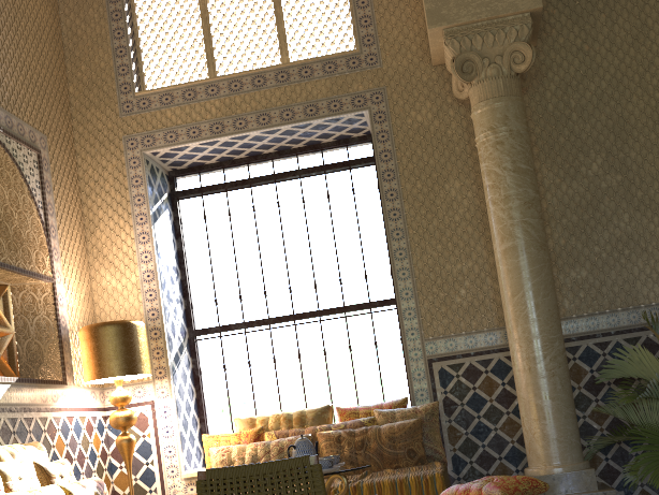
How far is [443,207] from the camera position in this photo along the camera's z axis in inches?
438

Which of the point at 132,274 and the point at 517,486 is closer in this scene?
the point at 517,486

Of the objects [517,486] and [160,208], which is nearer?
[517,486]

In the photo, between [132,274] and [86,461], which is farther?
[132,274]

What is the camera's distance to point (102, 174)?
38.8ft

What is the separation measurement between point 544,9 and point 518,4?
1.23 m

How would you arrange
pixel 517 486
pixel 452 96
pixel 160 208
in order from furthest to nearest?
1. pixel 160 208
2. pixel 452 96
3. pixel 517 486

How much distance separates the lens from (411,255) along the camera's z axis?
11092 mm

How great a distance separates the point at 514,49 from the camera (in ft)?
33.8

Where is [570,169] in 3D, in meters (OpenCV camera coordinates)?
(2.76, -0.89, 10.98)

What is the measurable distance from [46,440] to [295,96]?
4954mm

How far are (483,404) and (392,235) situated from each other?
222 centimetres

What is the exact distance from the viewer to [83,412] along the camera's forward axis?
35.0 feet

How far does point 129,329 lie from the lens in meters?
10.4

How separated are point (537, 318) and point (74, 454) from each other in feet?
17.0

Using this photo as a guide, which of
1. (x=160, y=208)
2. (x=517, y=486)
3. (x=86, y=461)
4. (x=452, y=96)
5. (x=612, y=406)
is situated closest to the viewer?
(x=517, y=486)

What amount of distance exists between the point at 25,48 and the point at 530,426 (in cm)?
699

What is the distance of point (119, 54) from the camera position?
39.6 feet

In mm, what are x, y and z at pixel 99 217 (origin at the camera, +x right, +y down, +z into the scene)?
(-2826, -362, 11754)

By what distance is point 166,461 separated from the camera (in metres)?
11.1

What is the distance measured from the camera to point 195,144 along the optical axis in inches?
465

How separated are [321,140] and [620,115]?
369 cm

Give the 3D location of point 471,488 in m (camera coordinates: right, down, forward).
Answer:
(1.28, 2.15, 8.37)
